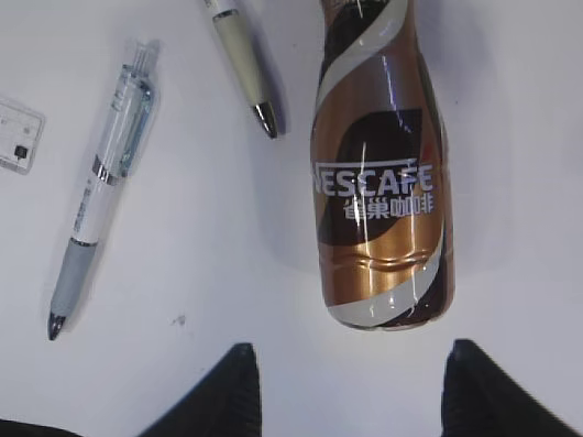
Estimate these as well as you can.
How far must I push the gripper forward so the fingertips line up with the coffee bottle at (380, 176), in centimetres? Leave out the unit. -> 9.2
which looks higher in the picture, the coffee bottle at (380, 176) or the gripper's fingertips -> the coffee bottle at (380, 176)
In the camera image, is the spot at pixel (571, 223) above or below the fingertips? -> above
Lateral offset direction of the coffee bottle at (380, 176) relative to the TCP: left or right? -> right
